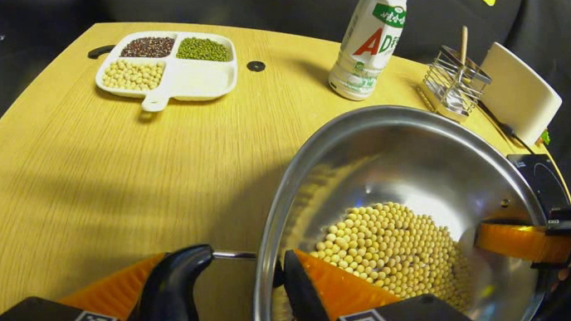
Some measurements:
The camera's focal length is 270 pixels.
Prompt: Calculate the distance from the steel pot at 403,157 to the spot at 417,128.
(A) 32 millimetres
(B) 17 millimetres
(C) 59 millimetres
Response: A

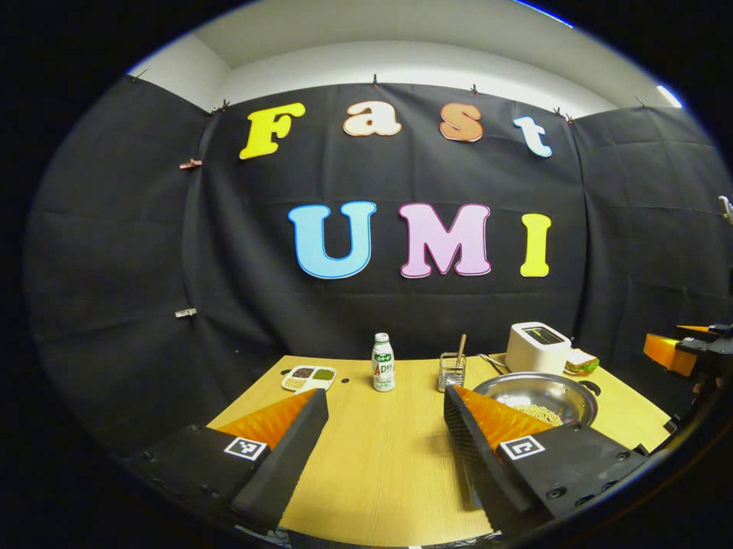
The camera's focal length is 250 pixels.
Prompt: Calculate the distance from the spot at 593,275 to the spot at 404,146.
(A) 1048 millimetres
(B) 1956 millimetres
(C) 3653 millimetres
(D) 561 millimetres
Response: A

